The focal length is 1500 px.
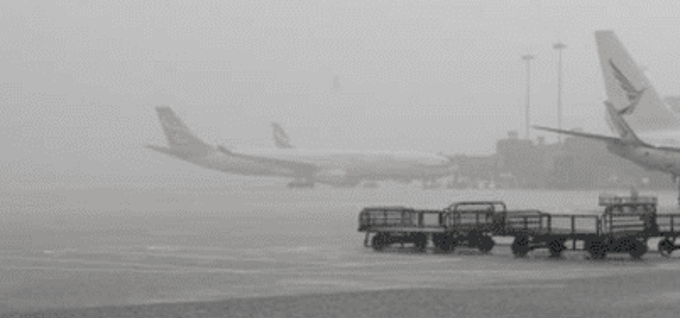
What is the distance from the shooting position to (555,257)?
105ft

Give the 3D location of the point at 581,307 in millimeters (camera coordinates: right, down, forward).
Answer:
(3211, 1973, 19977)

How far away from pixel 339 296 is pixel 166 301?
8.14ft

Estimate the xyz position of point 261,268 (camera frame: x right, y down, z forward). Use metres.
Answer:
(-1.50, 2.08, 28.85)

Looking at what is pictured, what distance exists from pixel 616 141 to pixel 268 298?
5223 centimetres

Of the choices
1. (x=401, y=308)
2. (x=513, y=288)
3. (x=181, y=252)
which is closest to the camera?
(x=401, y=308)

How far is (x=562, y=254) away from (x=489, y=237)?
2.04 metres

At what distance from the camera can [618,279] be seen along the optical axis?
81.9 feet

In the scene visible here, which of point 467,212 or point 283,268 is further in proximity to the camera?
point 467,212

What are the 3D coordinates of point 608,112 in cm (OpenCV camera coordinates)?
(1373, -238, 7655)

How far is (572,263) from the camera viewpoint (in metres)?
30.2

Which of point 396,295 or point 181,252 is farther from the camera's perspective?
point 181,252

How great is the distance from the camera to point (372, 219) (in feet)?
124

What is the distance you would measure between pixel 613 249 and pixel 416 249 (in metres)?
5.00

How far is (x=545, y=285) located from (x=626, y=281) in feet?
4.89

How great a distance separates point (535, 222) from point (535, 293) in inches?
497

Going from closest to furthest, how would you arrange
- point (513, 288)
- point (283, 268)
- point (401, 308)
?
1. point (401, 308)
2. point (513, 288)
3. point (283, 268)

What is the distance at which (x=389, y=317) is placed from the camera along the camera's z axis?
735 inches

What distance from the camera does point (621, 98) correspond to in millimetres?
77753

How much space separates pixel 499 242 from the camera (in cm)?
3918

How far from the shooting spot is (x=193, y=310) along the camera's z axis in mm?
19838

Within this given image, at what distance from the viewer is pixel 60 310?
20.0m

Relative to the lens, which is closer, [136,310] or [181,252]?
[136,310]
